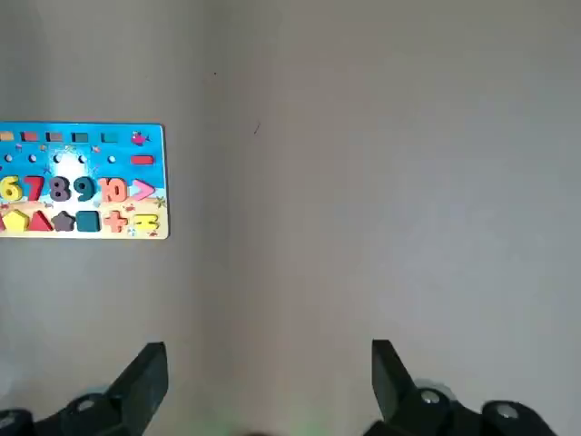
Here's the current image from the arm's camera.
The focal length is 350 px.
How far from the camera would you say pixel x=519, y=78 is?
That's 510 mm.
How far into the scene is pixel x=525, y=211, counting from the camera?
Around 550 mm.
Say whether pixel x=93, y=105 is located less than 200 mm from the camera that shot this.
No
